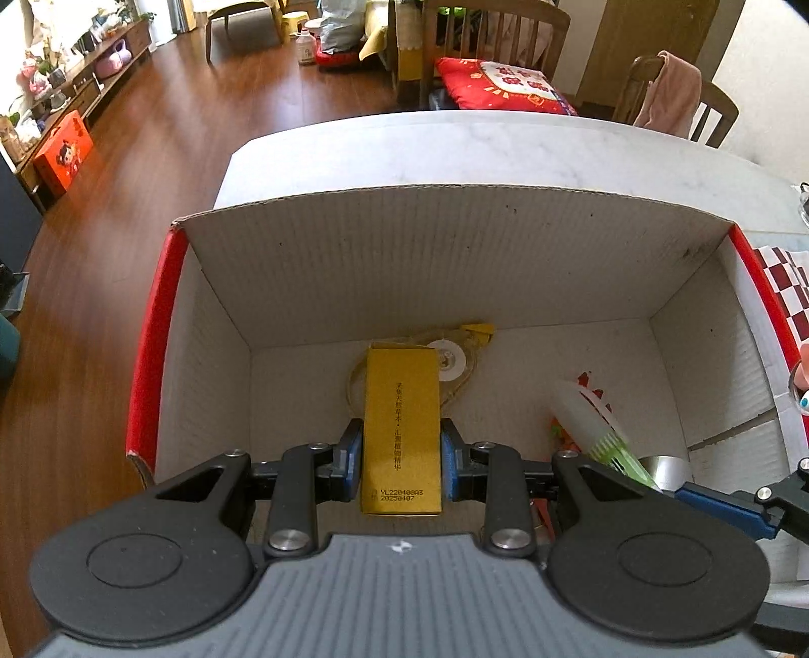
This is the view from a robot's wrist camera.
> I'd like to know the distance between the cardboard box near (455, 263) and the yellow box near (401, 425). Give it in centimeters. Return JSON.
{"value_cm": 7.6}
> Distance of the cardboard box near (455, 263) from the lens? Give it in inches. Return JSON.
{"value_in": 6.5}
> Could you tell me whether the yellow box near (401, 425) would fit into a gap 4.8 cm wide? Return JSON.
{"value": true}
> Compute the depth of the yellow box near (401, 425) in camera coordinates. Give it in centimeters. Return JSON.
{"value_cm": 13.5}
